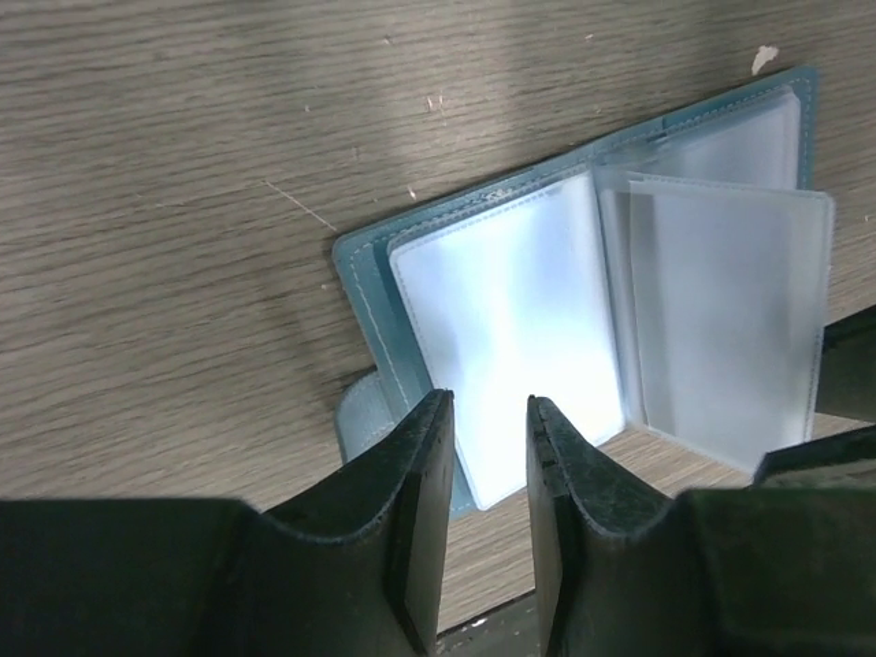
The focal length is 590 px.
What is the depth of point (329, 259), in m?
0.149
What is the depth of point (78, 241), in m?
0.125
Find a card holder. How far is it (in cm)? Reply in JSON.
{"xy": [607, 284], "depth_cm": 17.8}
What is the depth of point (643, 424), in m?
0.206
